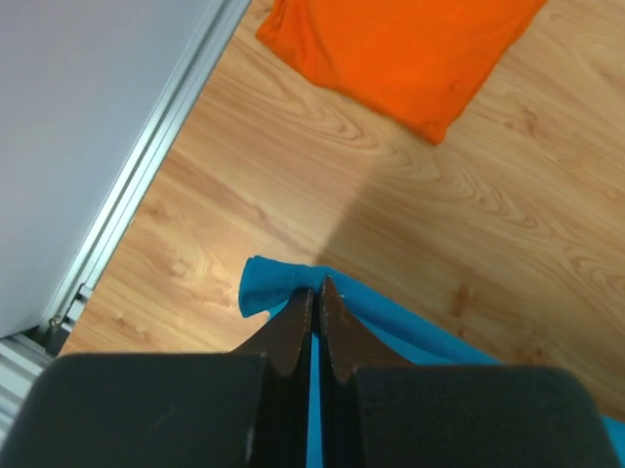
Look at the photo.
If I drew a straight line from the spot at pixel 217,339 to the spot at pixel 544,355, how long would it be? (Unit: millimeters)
321 mm.
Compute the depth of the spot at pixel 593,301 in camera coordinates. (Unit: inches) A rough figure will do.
14 in.
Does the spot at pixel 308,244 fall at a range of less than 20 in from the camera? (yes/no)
Yes.
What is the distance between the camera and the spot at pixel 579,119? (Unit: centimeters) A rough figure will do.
35 cm.
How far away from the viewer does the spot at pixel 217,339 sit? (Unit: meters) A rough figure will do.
0.38 m.
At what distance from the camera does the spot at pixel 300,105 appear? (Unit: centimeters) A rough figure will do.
37 cm.
